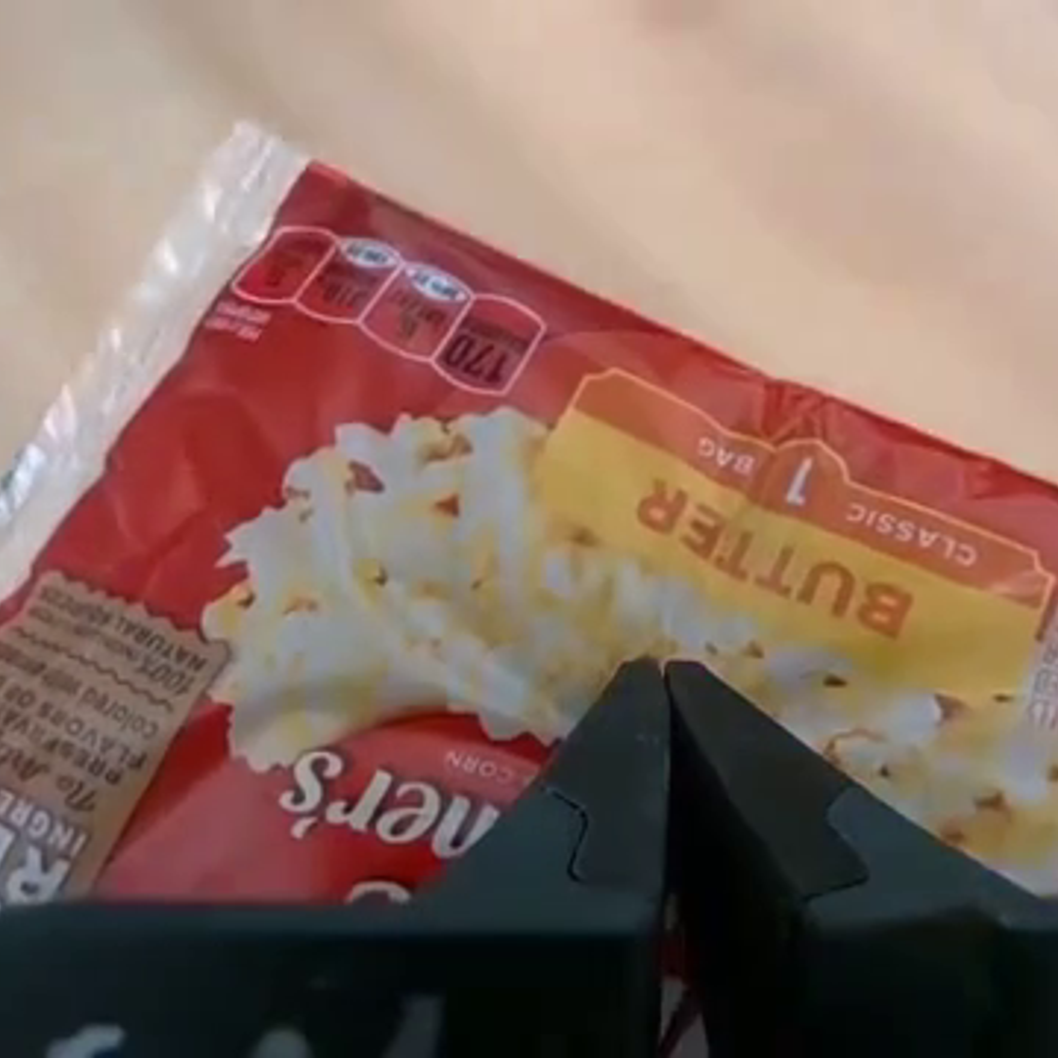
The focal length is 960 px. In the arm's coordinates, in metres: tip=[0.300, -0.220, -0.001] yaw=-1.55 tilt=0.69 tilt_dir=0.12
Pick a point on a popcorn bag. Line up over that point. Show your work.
Popcorn bag: pixel (674, 615)
Where the gripper would land: (671, 698)
Offset right in the picture ≈ 0.000 m
Offset up in the picture ≈ 0.008 m
Picture right, in the arm's axes = (cos(yaw), sin(yaw)) = (cos(-1.55), sin(-1.55)) = (0.021, -1.000)
Picture up, in the arm's axes = (-sin(yaw), cos(yaw)) = (1.000, 0.021)
Move = offset right * picture right + offset up * picture up = 0.000 * (0.021, -1.000) + 0.008 * (1.000, 0.021) = (0.008, 0.000) m
Goal = tip + move = (0.300, -0.220) + (0.008, 0.000) = (0.308, -0.220) m
Distance to move = sqrt(0.008^2 + 0.000^2) = 0.008 m
Lined up before moving (within 0.02 m)? 0.008 < 0.02, so yes
